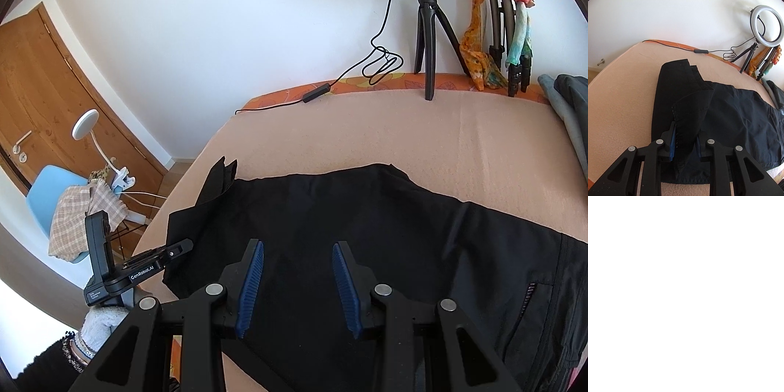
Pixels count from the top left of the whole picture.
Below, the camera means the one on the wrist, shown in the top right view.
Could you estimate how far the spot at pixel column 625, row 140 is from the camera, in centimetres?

roughly 10.7 centimetres

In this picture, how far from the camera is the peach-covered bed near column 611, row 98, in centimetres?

roughly 14.3 centimetres

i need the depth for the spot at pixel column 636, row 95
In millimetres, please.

roughly 165 millimetres

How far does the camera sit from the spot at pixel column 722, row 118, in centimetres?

roughly 17.0 centimetres

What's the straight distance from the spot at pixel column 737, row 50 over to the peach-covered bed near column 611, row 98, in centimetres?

roughly 60.9 centimetres

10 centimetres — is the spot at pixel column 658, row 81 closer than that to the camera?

no

